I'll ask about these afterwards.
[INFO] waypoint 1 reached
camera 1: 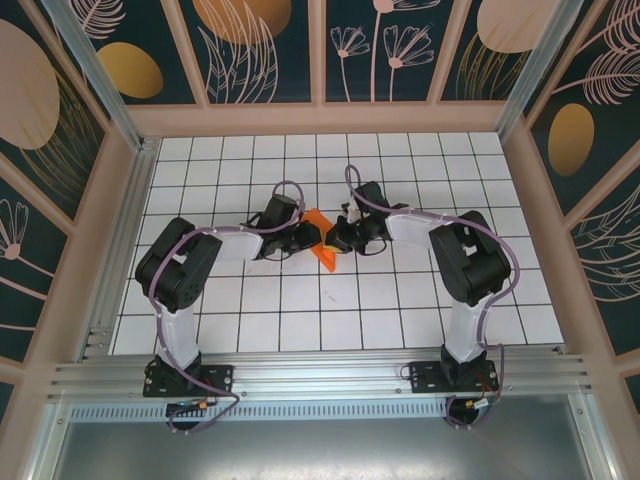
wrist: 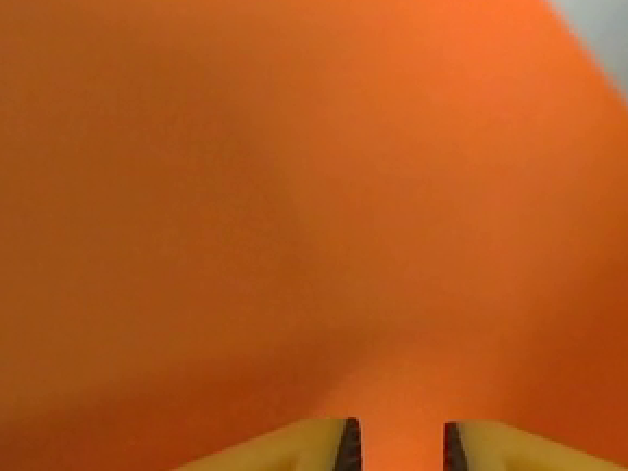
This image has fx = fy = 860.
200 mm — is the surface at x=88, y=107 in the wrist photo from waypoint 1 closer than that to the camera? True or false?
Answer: true
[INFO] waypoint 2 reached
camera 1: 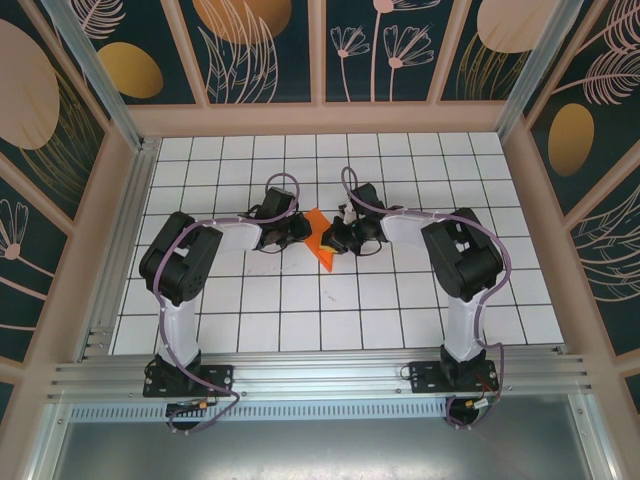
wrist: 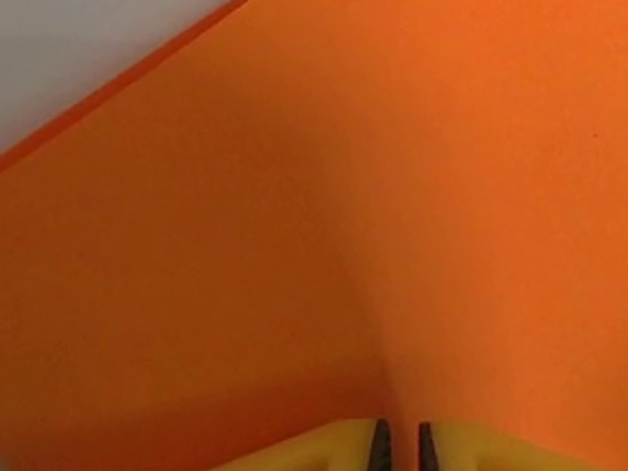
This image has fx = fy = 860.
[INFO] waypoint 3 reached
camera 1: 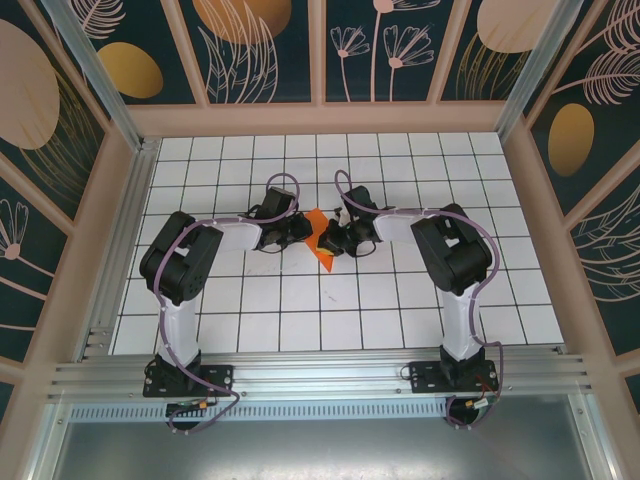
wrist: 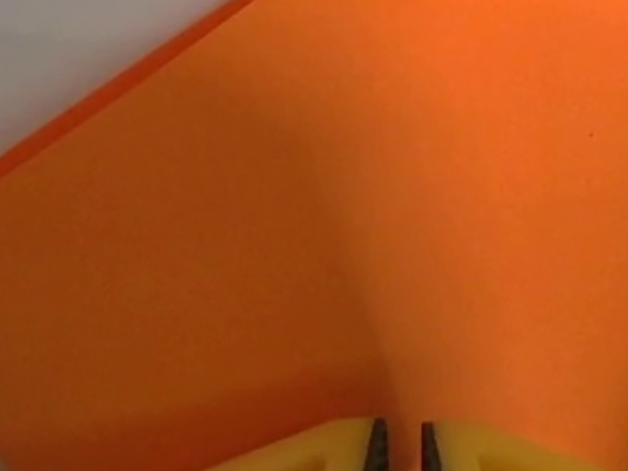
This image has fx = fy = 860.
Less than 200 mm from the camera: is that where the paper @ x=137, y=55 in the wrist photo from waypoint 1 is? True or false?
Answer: true
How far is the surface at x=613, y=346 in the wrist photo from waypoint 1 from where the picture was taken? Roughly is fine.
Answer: 145 mm
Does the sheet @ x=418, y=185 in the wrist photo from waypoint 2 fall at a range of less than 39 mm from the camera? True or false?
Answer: false
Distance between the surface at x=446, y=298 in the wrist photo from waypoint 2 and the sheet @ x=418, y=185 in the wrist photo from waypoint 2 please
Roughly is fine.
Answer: 14 mm
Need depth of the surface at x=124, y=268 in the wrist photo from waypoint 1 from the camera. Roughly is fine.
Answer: 94 mm
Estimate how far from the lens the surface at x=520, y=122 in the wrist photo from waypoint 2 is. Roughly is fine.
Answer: 102 mm
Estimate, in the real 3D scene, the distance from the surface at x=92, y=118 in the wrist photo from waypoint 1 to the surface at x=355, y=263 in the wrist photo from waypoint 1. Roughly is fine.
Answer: 39 mm
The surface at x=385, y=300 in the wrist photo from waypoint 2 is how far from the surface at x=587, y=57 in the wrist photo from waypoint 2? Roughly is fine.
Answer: 42 mm
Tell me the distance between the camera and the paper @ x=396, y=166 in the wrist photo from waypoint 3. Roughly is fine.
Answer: 95 mm
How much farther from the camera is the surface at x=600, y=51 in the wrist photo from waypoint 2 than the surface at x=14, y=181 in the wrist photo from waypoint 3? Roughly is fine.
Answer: 32 mm
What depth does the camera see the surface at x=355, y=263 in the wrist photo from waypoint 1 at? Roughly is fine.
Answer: 112 mm
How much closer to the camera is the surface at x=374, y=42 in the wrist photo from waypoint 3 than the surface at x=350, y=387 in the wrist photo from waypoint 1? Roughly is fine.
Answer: 22 mm
